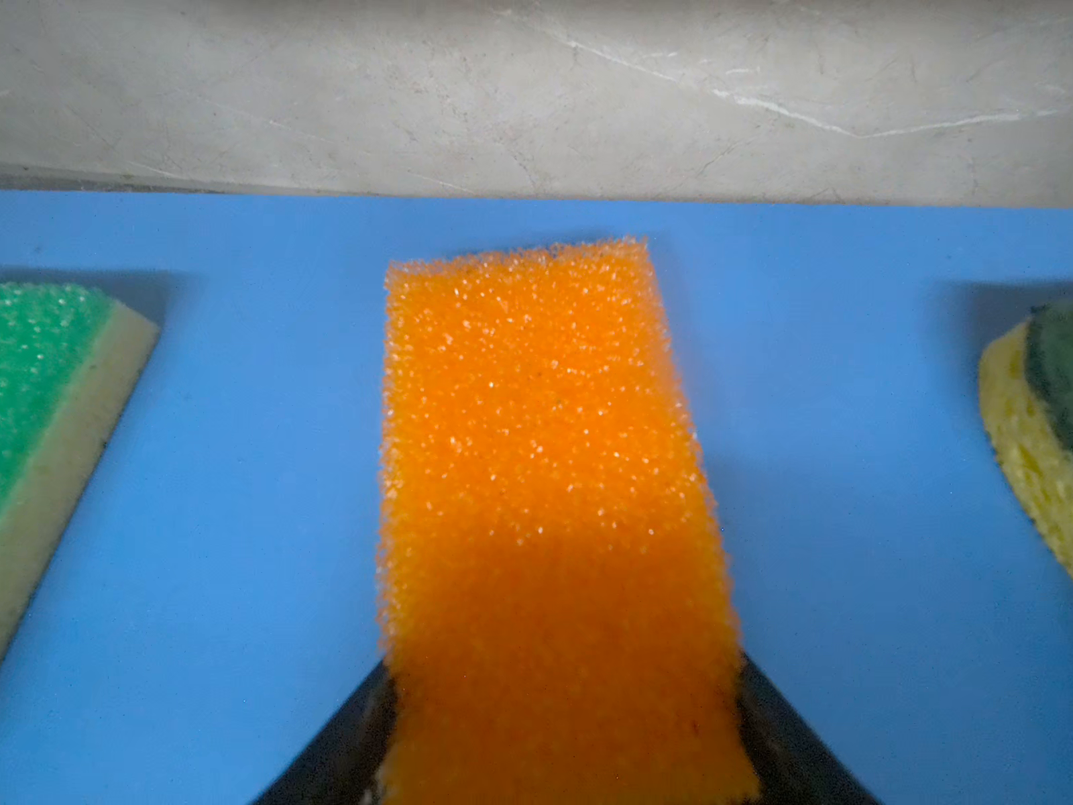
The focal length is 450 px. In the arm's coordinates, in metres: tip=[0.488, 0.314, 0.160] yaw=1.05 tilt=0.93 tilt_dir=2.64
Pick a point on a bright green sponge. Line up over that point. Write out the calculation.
Bright green sponge: pixel (53, 347)
Where the gripper would land: (563, 660)
Offset right in the image: about -0.127 m
Offset up in the image: about 0.065 m
Image right, in the arm's axes = (cos(yaw), sin(yaw)) = (cos(1.05), sin(1.05)) = (0.498, 0.867)
Image up, in the arm's axes = (-sin(yaw), cos(yaw)) = (-0.867, 0.498)
Move = offset right * image right + offset up * image up = -0.127 * (0.498, 0.867) + 0.065 * (-0.867, 0.498) = (-0.120, -0.078) m
Target = tip + move = (0.488, 0.314) + (-0.120, -0.078) = (0.368, 0.236) m
Length of the move = sqrt((-0.120)^2 + (-0.078)^2) = 0.143 m
Already lined up (within 0.02 m)? 0.143 >= 0.02, so no
